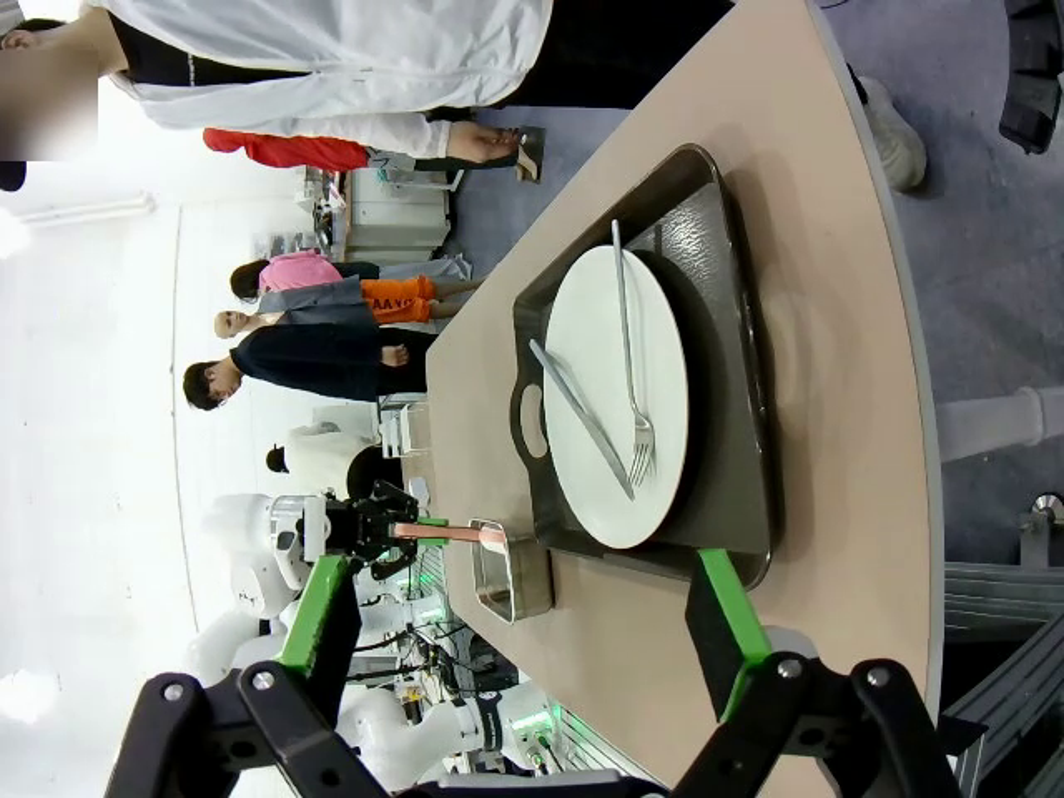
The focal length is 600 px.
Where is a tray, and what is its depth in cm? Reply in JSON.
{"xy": [682, 223], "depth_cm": 42.1}
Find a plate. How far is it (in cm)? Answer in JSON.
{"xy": [586, 344], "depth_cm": 55.3}
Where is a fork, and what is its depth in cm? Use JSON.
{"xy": [644, 431], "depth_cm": 46.9}
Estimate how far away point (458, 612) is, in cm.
123.3
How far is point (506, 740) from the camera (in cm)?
107.7
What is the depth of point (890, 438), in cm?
27.1
